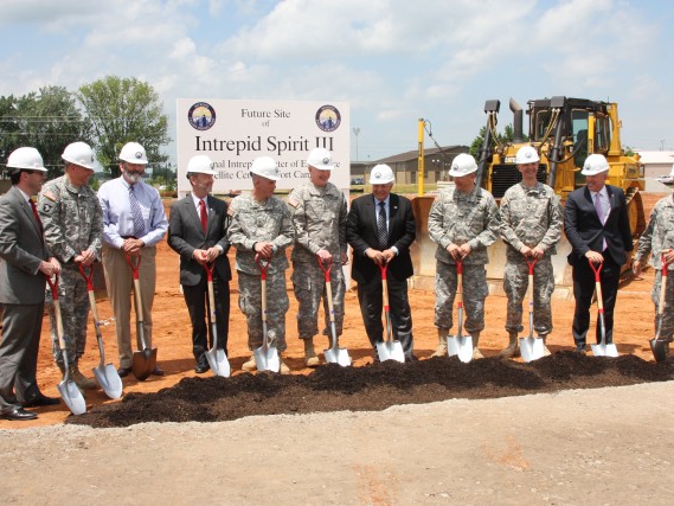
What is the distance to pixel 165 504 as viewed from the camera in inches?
160

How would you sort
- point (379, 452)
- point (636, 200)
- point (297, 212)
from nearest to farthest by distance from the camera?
point (379, 452)
point (297, 212)
point (636, 200)

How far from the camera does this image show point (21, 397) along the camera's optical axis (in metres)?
6.23

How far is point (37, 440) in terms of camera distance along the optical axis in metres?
5.02

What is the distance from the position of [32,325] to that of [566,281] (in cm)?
748

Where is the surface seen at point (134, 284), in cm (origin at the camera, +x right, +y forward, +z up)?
(-177, 706, -28)

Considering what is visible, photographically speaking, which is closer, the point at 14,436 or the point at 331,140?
the point at 14,436

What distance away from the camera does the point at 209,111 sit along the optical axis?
420 inches

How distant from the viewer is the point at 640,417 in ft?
17.9

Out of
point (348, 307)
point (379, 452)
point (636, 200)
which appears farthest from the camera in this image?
point (636, 200)

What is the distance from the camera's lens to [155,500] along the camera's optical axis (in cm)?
411

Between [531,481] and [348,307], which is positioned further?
[348,307]

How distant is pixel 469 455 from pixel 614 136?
1056 centimetres

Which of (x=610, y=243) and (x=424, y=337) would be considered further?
(x=424, y=337)

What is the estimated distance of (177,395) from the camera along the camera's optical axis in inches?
235

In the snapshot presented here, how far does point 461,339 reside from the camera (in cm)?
735

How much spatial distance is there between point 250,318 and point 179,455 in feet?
8.07

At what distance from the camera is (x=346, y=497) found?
13.7 feet

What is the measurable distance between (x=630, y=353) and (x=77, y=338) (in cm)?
518

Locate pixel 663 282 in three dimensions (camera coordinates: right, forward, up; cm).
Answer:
(295, 726, -27)

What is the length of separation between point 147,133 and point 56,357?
68.9 metres

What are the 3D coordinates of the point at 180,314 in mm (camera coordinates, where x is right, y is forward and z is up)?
(-2024, 10473, -798)

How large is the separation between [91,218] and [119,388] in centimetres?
139
